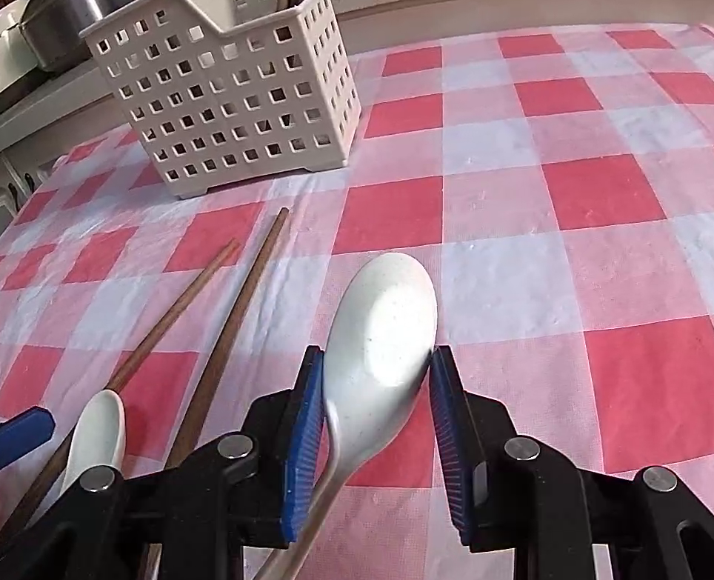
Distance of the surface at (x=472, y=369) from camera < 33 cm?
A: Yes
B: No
A

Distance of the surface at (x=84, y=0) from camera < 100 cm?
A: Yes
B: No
A

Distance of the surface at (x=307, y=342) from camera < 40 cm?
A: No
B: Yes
B

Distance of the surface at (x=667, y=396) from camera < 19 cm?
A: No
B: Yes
B

